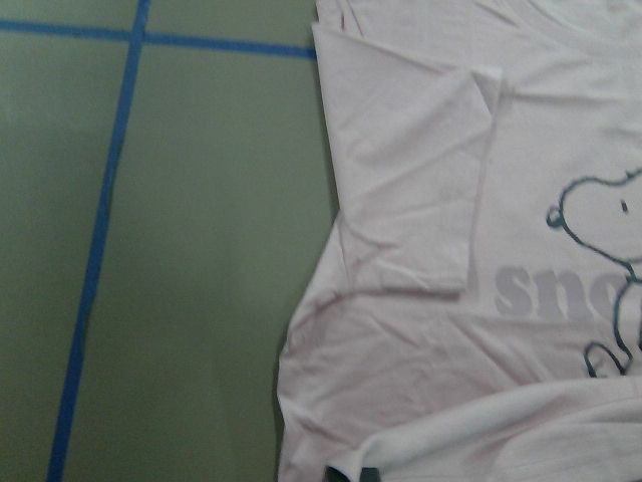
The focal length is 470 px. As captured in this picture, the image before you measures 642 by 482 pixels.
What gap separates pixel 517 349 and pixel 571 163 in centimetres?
15.0

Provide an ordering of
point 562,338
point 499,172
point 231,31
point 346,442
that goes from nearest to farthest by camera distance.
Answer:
point 346,442 → point 562,338 → point 499,172 → point 231,31

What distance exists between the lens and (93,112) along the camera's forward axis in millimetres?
364

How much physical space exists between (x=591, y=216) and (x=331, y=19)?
0.839 feet

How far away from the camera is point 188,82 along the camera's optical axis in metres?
0.371

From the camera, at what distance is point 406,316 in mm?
320

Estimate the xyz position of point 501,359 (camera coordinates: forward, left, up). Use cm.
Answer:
(31.5, -12.1, -7.8)

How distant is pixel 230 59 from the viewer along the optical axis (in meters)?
0.376

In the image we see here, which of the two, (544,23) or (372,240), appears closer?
(372,240)

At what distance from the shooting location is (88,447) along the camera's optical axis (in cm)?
30.1

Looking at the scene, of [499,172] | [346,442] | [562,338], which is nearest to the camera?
[346,442]

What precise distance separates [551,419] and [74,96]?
416 mm

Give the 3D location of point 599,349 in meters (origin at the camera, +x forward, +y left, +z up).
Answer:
(0.320, -0.191, -0.073)

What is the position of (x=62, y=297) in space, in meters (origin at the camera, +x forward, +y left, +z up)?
(0.326, 0.181, -0.038)

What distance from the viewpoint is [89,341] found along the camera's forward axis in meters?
0.318

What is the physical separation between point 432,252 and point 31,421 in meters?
0.293

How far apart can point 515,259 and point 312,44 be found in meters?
0.231

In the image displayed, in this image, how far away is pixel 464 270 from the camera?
0.332 m

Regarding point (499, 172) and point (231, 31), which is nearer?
point (499, 172)

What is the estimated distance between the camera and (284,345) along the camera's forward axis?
31.8 centimetres

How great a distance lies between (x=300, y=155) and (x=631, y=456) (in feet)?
0.972

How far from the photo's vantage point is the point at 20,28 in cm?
38.3
